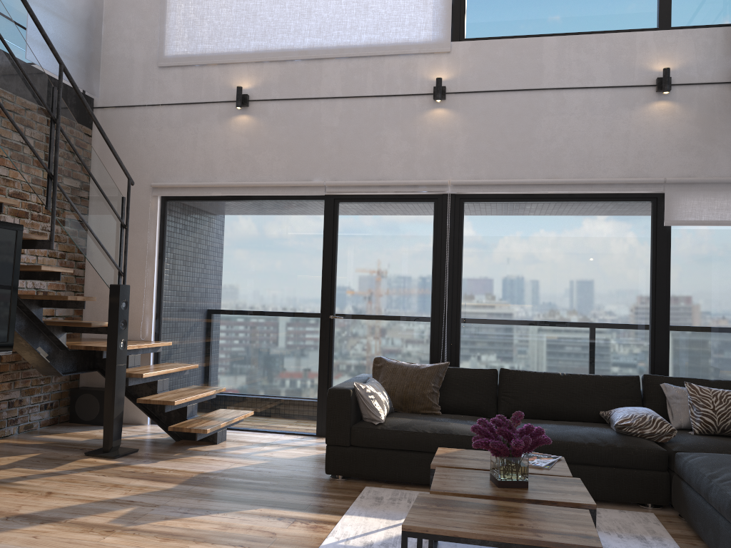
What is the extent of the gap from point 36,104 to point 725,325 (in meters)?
4.98

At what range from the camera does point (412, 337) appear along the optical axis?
206 inches

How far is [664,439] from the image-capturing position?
3.79 m

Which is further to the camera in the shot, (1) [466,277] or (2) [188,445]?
(1) [466,277]

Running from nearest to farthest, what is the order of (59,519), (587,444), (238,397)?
1. (59,519)
2. (587,444)
3. (238,397)

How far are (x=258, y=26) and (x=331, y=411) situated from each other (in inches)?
138

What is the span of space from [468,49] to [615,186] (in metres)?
1.62

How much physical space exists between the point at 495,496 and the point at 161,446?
10.1 ft

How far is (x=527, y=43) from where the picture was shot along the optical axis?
5066mm

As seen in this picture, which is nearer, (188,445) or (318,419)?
(188,445)

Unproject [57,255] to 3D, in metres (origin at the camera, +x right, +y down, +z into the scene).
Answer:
(-2.64, -0.25, 5.43)

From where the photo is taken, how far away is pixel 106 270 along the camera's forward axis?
453 cm

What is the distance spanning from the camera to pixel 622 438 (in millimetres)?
3746

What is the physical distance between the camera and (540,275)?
16.6 ft

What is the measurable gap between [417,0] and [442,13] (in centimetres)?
25

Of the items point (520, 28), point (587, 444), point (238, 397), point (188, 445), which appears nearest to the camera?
point (587, 444)

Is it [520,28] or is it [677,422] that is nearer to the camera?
[677,422]

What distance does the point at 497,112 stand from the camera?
509cm

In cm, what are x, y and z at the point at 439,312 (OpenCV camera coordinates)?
(60, 24, 514)

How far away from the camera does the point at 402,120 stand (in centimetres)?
525

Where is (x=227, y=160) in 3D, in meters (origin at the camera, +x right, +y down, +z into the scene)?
(-1.21, -1.08, 5.56)

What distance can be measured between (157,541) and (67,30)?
14.7ft

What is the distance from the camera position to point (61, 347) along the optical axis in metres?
4.77
